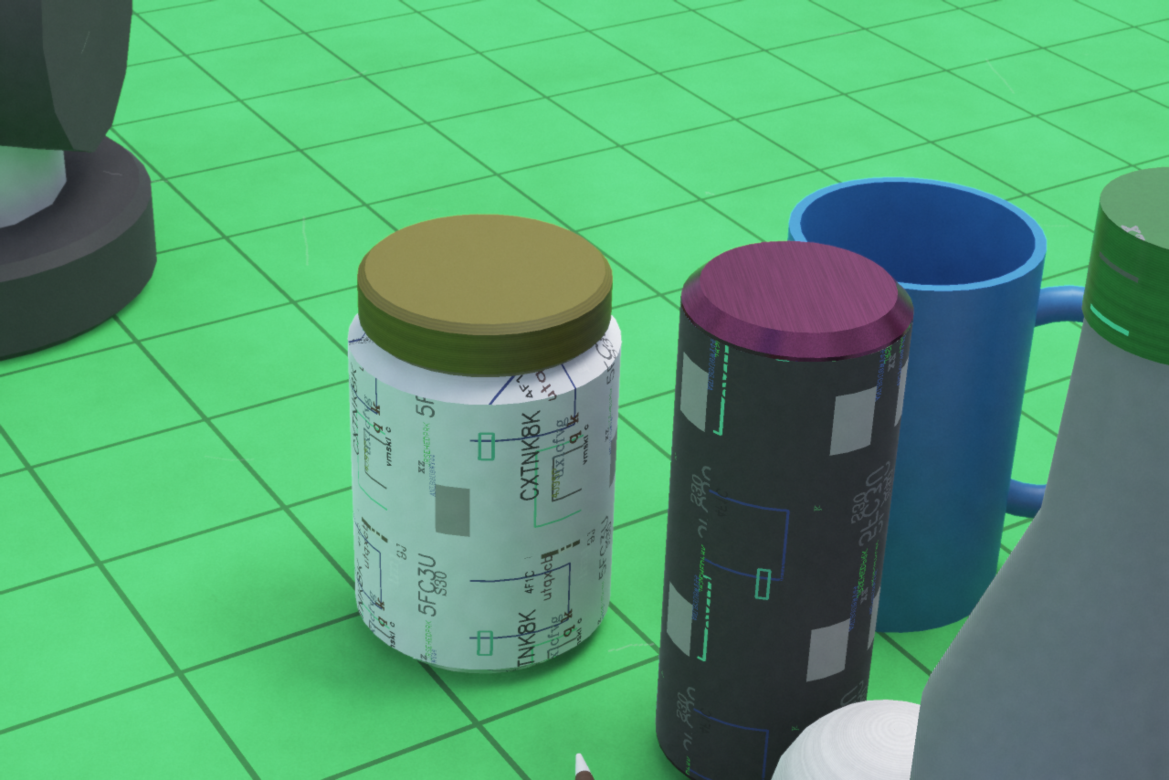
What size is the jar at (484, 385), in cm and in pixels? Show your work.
Real size ≈ 12.2 cm
Edges: (484, 214), (484, 672)
Size in pixels = 672 − 214 = 458 px
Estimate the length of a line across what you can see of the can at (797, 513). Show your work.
Real size ≈ 5.2 cm
Edges: (667, 505), (888, 519)
Size in pixels = √((888 − 667)² + (519 − 505)²) = 221 px
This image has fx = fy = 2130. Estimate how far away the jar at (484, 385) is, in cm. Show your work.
Depth = focal length × real size ÷ size in pixels = 2130 × 12.2 ÷ 458 = 56.7 cm
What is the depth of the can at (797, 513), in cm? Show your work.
Depth = focal length × real size ÷ size in pixels = 2130 × 5.2 ÷ 221 = 50.1 cm
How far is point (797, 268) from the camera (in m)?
0.490
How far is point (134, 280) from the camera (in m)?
0.739
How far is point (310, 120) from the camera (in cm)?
88.9
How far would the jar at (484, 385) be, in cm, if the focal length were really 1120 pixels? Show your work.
Depth = focal length × real size ÷ size in pixels = 1120 × 12.2 ÷ 458 = 29.8 cm
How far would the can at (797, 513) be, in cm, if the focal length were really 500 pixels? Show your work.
Depth = focal length × real size ÷ size in pixels = 500 × 5.2 ÷ 221 = 11.8 cm
